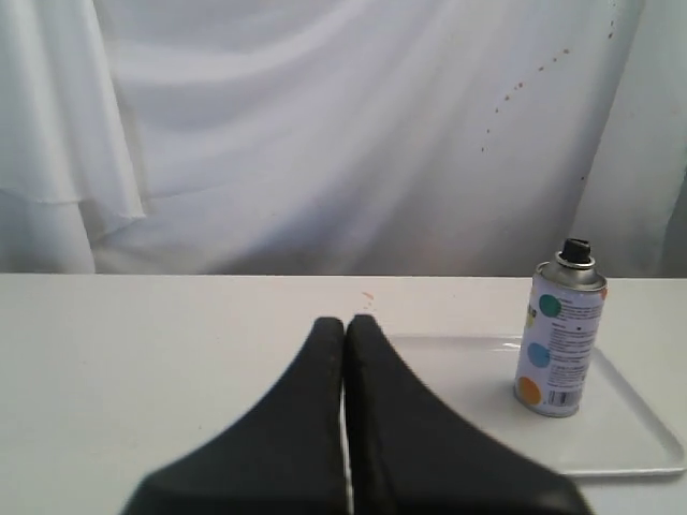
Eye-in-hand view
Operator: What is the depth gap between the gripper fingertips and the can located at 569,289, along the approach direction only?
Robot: 0.320 m
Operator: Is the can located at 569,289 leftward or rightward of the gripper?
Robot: Right
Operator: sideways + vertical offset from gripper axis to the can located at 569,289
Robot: 0.198 m to the right / 0.138 m down
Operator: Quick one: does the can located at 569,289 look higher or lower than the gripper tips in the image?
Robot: Higher
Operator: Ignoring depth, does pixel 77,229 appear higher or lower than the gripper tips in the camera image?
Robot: Higher
